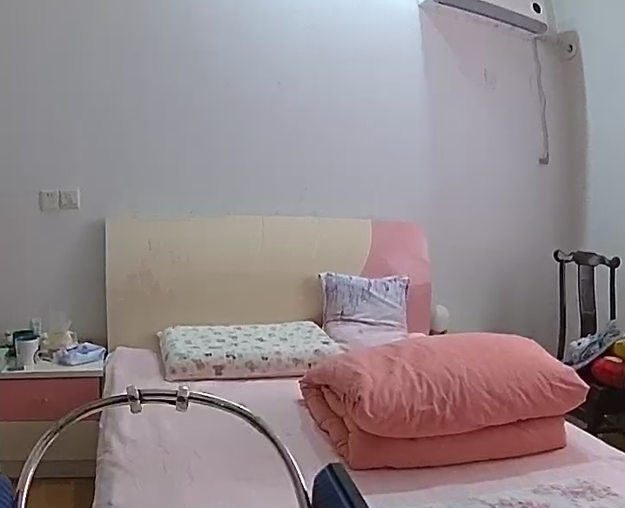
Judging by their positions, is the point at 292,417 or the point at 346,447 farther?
the point at 292,417

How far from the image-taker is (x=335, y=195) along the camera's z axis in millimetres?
2463

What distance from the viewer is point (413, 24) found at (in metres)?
2.595

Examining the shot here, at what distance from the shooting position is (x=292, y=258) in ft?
7.621

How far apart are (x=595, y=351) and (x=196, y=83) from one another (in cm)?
210.3

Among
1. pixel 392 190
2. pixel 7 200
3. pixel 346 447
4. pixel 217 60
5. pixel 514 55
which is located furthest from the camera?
pixel 514 55

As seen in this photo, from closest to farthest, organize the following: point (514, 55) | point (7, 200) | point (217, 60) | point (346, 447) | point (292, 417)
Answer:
1. point (346, 447)
2. point (292, 417)
3. point (7, 200)
4. point (217, 60)
5. point (514, 55)

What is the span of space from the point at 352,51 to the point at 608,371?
5.937 feet

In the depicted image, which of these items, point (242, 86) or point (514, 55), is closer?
point (242, 86)

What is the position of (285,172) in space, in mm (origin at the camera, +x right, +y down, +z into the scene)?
(-113, -361, 2382)

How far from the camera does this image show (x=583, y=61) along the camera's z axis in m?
2.792

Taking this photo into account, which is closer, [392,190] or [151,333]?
[151,333]

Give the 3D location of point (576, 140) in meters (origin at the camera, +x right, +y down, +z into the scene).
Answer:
(1.625, -0.716, 2.921)

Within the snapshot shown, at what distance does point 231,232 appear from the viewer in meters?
2.245

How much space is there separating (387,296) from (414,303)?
0.688 feet

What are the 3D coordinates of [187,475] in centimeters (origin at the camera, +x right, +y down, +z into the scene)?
(-26.5, 49.2, 109.9)

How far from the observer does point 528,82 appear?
9.358 feet

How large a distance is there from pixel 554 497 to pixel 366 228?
78.66 inches

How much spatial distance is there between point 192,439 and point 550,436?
958mm

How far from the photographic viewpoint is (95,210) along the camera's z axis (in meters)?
2.117

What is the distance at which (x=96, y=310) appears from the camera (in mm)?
2125

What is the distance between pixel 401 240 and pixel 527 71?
1.377m

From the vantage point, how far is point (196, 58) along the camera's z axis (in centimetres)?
224.3
